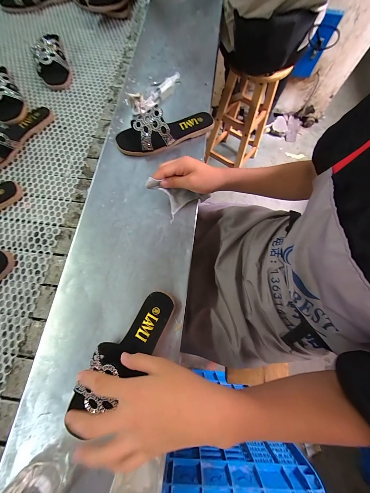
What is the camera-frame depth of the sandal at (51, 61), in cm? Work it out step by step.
Opposite edges: (42, 36), (60, 89)
Physical size across the line of sight ≈ 16.1 cm
Apparent size = sqrt((60 - 42)^2 + (89 - 36)^2) = 56 px
Focal length ≈ 180 px
Depth = focal length * physical size / apparent size = 180 * 16.1 / 56 = 51.8 cm
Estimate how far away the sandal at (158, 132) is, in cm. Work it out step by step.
Opposite edges: (118, 148), (208, 113)
Physical size across the line of sight ≈ 22.5 cm
Apparent size = sqrt((208 - 118)^2 + (148 - 113)^2) = 97 px
Depth = focal length * physical size / apparent size = 180 * 22.5 / 97 = 41.8 cm
